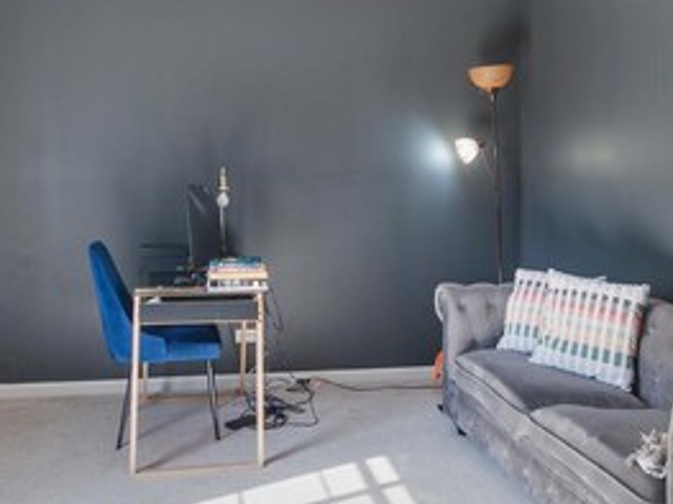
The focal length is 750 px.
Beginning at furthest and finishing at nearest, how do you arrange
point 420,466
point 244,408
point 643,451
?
point 244,408 → point 420,466 → point 643,451

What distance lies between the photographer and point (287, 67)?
454 cm

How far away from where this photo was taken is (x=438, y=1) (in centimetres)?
470

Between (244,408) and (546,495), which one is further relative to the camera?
(244,408)

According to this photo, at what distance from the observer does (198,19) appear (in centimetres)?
441

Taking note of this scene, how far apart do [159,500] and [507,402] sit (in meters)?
1.43

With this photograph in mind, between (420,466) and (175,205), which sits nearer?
(420,466)

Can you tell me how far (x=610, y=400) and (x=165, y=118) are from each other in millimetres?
2905

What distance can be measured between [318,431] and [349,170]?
1630 millimetres

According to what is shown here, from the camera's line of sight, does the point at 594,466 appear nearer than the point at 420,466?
Yes

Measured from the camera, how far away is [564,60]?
14.2 ft

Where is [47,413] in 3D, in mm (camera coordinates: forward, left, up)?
(4122, 1552, -850)

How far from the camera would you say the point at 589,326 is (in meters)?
3.22

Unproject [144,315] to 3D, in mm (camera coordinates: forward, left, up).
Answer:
(3298, 834, -267)

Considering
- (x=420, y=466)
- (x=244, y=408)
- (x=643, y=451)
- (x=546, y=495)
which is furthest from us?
(x=244, y=408)

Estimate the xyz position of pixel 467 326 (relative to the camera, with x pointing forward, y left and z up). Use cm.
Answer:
(375, -65, -35)

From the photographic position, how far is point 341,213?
4672mm

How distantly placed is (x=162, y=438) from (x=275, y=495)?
2.94 ft

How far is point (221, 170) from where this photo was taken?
4492 mm

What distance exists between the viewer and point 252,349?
4606 mm

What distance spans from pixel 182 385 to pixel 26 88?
1.96 metres

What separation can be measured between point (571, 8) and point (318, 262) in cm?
212

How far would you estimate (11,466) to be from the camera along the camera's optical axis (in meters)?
3.38
